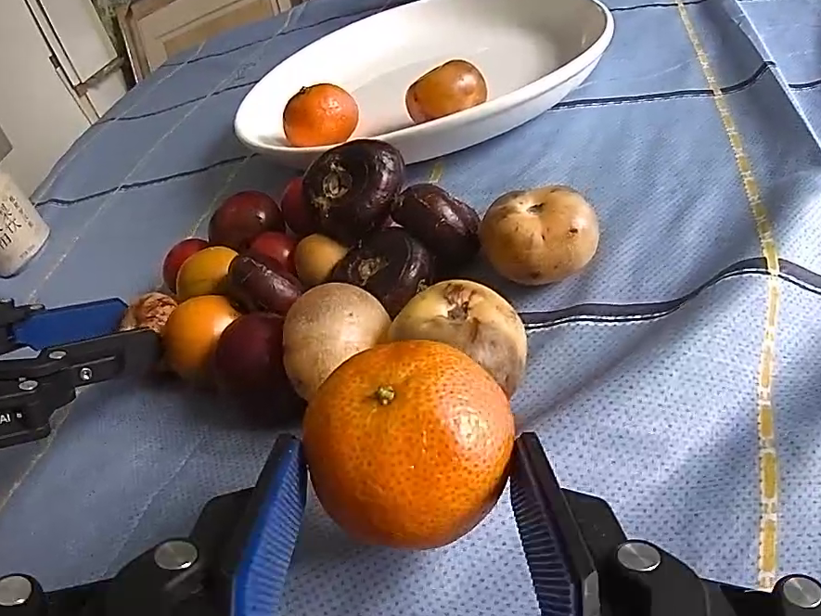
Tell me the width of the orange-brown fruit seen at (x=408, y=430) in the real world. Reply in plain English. That'd be about 4.3 cm.
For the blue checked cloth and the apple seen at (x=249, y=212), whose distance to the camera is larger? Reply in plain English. The apple is farther.
